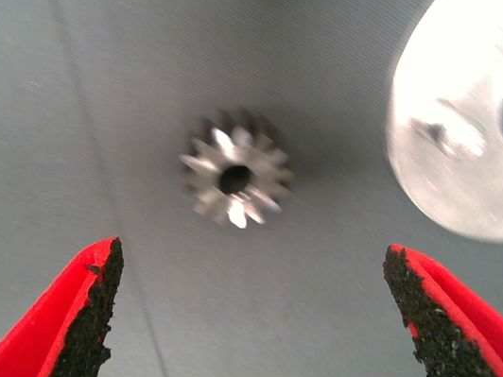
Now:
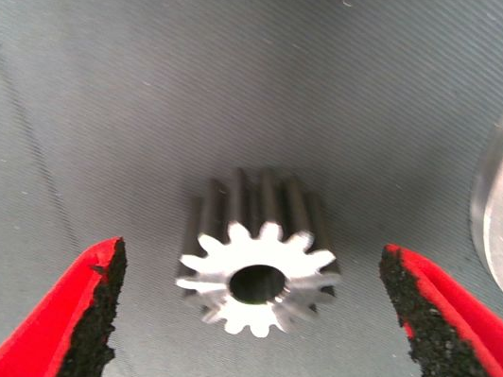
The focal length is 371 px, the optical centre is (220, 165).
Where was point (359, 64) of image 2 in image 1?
[298, 34]
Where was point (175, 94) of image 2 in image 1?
[179, 55]
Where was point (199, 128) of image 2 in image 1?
[195, 80]
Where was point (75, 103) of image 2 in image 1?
[111, 62]
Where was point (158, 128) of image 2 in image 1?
[167, 80]
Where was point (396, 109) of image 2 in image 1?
[325, 64]
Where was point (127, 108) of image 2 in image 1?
[146, 65]
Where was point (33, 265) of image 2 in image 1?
[70, 192]
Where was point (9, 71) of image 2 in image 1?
[69, 40]
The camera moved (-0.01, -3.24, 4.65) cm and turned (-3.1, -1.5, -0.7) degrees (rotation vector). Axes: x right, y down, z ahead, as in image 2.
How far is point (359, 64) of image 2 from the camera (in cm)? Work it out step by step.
Match in image 1: (298, 34)
Lens distortion: small
With the camera's turn undone = (298, 34) rotated by (3.1, 1.5, 0.7) degrees = (312, 11)
Disparity in y = 11 - 64 = -53 px
Pixels from centre = 11 - 165 = -154 px
Depth = (focal length * move down - pixels from centre * move ahead) / disparity = (371 * (-3.24) - (-154) * 4.65) / (-53) = (-1202.04 - (-716.1)) / (-53) = -485.94 / (-53) = 9.2 cm
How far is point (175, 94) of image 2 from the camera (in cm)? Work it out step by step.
Match in image 1: (179, 55)
Lens distortion: small
With the camera's turn undone = (179, 55) rotated by (3.1, 1.5, 0.7) degrees = (190, 33)
Disparity in y = 33 - 94 = -61 px
Pixels from centre = 33 - 165 = -132 px
Depth = (focal length * move down - pixels from centre * move ahead) / disparity = (371 * (-3.24) - (-132) * 4.65) / (-61) = (-1202.04 - (-613.8)) / (-61) = -588.24 / (-61) = 9.6 cm
